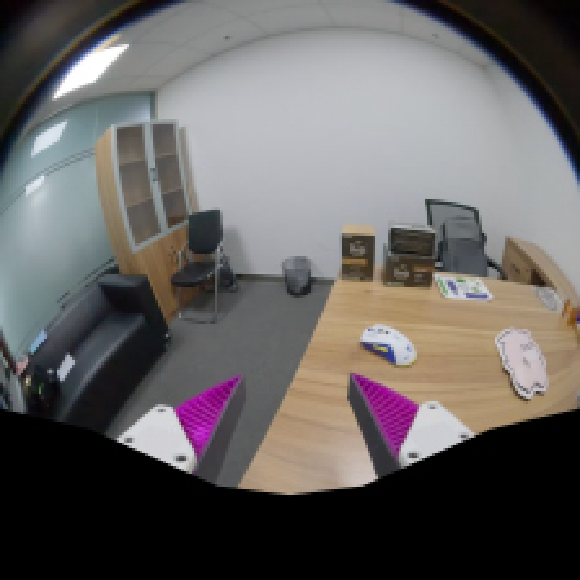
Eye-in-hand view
At what distance from the camera does the wooden cabinet at (146, 195) appear? Answer in m.

around 1.49 metres

Please identify which of point (405, 291) and point (475, 317) is nearest the camera.

point (475, 317)

What's farther from the viewpoint: the wooden table at (350, 441) or point (141, 348)?

point (141, 348)

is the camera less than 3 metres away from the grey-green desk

not visible

